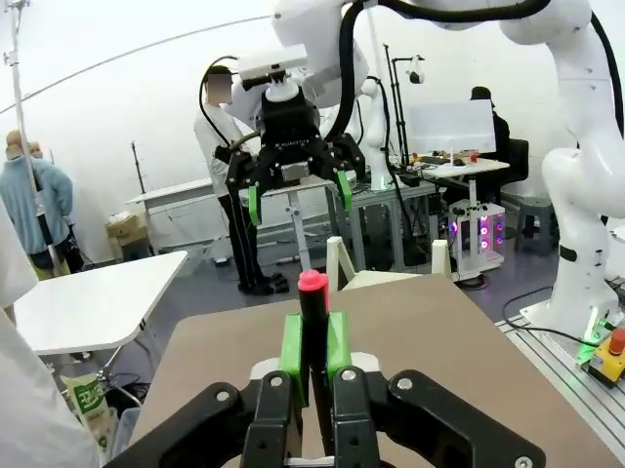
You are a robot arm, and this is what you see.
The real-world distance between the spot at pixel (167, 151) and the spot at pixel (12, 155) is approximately 2.06m.
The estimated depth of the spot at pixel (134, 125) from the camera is 3.56m.
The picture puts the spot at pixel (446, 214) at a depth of 2.59m.
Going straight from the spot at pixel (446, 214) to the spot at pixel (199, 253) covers 2.60m.
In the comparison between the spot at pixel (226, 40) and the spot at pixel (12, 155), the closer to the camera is the spot at pixel (12, 155).
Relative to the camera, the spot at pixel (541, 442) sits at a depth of 0.31m.
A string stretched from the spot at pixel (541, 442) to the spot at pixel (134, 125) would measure 4.30m.
